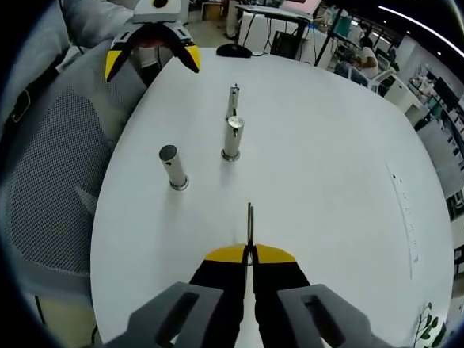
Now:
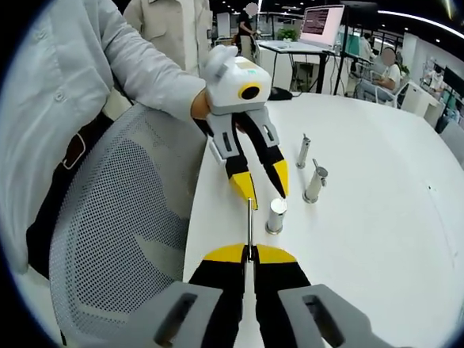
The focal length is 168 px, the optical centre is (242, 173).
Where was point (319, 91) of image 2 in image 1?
[292, 60]
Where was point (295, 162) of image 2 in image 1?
[226, 115]
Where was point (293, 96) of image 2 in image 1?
[253, 55]
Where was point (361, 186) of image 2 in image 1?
[303, 153]
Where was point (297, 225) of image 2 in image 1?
[206, 183]
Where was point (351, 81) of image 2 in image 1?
[333, 60]
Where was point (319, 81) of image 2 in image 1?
[294, 49]
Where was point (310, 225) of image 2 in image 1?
[222, 186]
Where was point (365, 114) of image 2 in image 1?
[333, 86]
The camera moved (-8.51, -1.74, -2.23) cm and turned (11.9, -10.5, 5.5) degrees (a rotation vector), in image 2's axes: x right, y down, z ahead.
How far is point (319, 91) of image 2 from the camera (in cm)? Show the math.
Match in image 1: (292, 60)
Lens distortion: too large to triangulate
Depth ≈ 84.1 cm
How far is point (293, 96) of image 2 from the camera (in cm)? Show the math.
Match in image 1: (253, 55)
Lens distortion: too large to triangulate
Depth ≈ 52.6 cm
